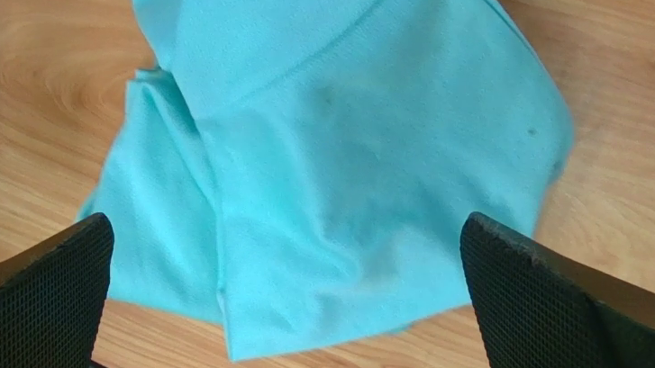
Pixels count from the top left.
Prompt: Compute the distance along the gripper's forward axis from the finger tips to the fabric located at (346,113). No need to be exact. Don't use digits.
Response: eight centimetres

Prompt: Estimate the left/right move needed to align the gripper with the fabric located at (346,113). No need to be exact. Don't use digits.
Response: two centimetres to the right

